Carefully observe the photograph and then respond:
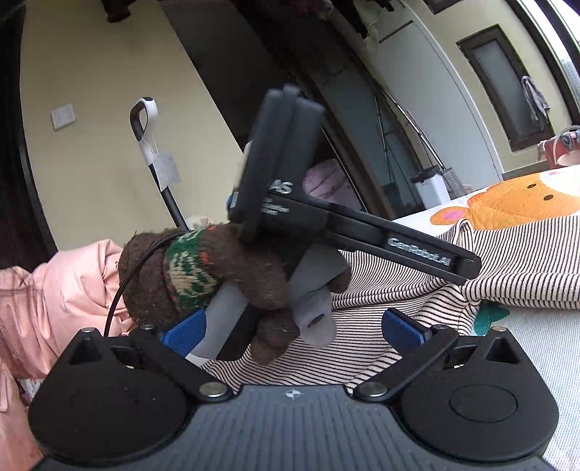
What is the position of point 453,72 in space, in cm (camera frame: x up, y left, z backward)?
(141.4, -129.0, -155.5)

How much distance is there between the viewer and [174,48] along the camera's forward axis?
0.917m

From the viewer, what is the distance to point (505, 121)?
1.474 meters

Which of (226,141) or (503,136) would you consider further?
(503,136)

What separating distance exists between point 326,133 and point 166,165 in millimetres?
1222

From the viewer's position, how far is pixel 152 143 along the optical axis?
674 millimetres

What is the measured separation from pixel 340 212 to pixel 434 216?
1.048ft

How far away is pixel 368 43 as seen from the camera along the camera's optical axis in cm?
164.8

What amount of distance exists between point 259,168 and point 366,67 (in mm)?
2586

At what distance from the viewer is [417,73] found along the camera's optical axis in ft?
5.749

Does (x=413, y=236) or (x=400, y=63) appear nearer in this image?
(x=413, y=236)

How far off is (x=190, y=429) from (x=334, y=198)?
7.516 ft

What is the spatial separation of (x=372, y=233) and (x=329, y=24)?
2783mm

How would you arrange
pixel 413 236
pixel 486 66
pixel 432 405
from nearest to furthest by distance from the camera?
pixel 432 405
pixel 413 236
pixel 486 66

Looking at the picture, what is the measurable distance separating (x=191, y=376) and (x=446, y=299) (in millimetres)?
175

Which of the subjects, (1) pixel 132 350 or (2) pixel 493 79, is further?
(2) pixel 493 79

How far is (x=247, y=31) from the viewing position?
5.007 ft

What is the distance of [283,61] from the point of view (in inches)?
60.24

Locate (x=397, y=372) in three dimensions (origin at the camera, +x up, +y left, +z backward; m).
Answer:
(-0.033, -0.027, -0.062)

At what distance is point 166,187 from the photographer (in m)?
0.706

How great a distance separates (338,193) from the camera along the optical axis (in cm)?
229.9

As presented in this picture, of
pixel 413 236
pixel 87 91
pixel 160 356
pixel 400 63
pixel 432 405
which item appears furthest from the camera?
pixel 400 63

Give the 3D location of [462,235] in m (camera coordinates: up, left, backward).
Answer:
(0.012, -0.166, -0.229)
